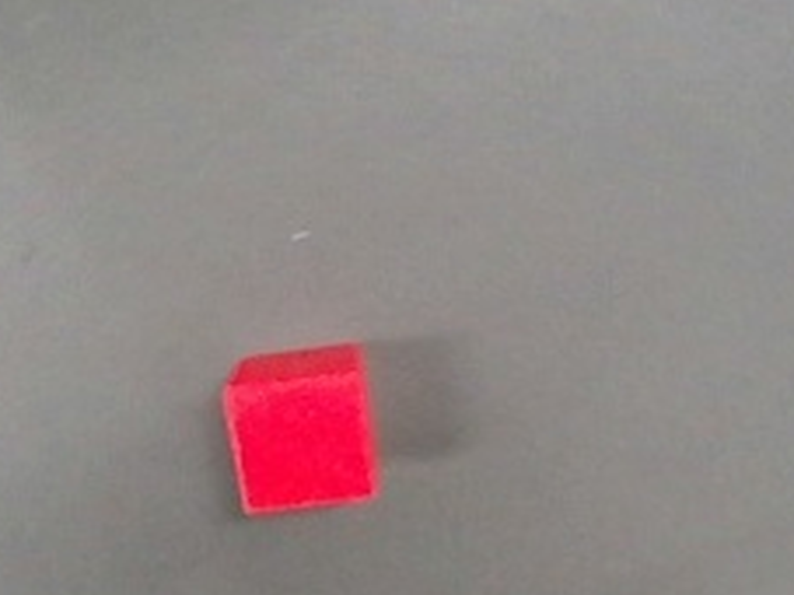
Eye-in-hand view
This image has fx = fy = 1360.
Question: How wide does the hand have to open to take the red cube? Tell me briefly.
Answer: About 1.4 inches, judging by the image.

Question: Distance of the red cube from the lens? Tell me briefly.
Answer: It's roughly 13.9 inches from the lens.

